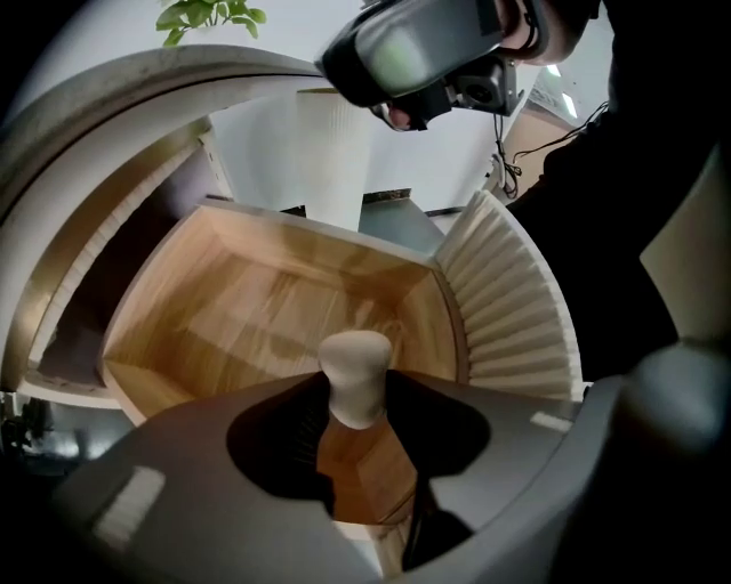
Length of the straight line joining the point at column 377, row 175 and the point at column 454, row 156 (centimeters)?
65.6 cm
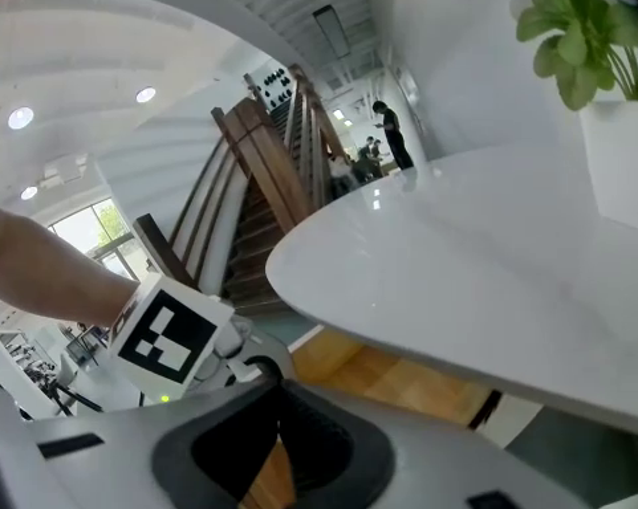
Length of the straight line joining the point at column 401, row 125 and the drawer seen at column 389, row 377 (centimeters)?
471.8 cm
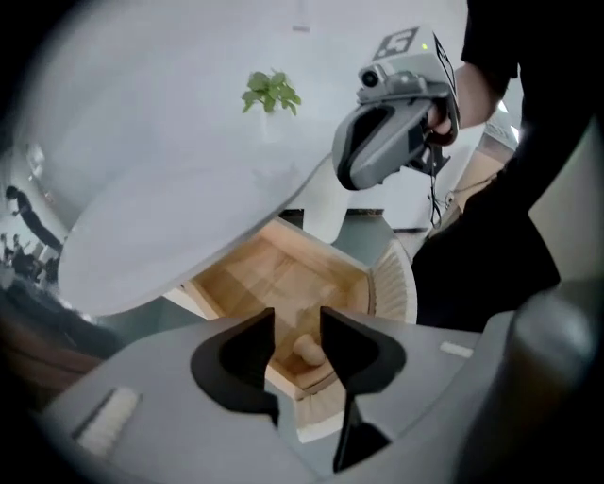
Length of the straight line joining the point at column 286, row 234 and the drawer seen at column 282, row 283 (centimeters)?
10.7 cm
